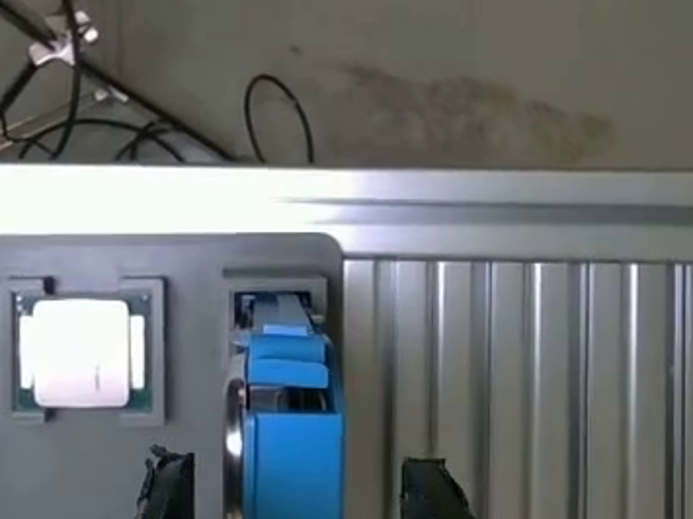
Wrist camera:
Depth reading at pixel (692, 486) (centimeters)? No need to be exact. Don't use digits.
thirty-five centimetres
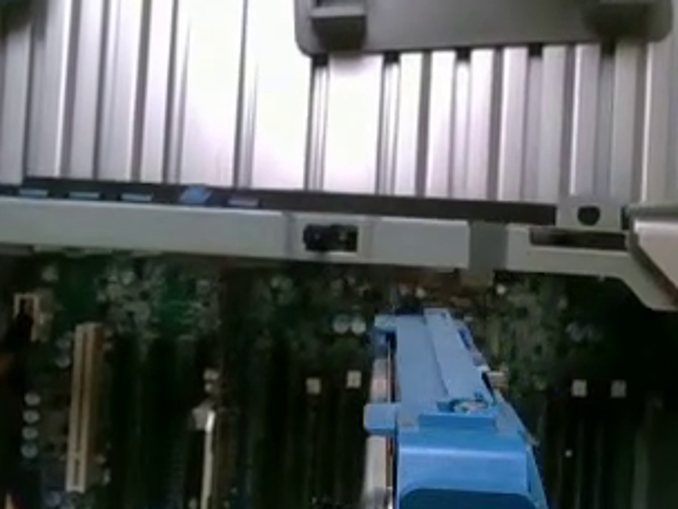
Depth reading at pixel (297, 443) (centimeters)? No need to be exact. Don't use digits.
forty-seven centimetres
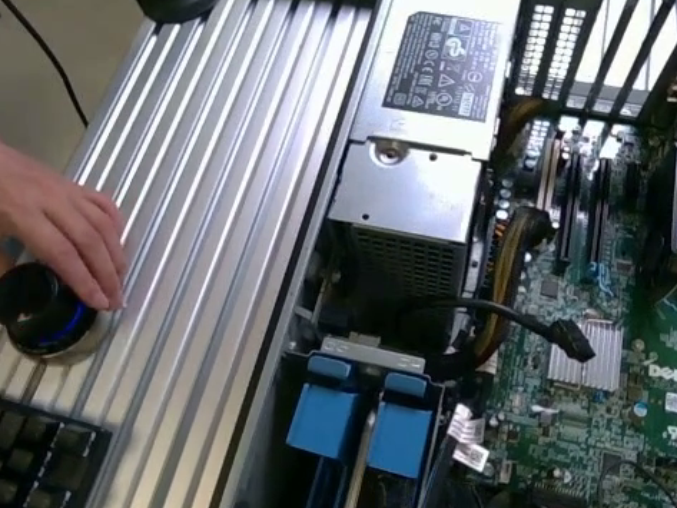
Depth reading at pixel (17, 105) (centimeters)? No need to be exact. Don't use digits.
one hundred seventy-one centimetres
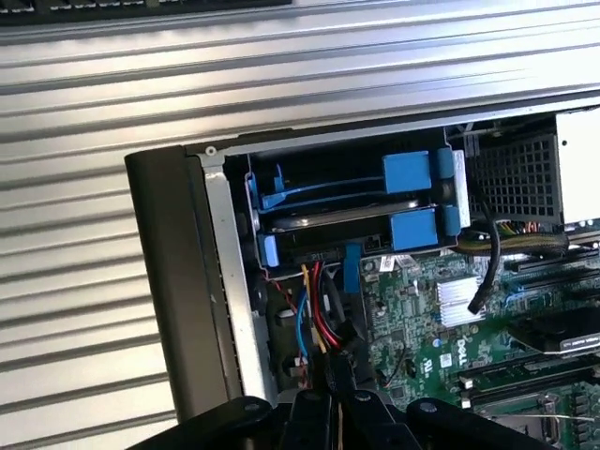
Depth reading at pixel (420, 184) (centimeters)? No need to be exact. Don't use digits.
twenty-one centimetres
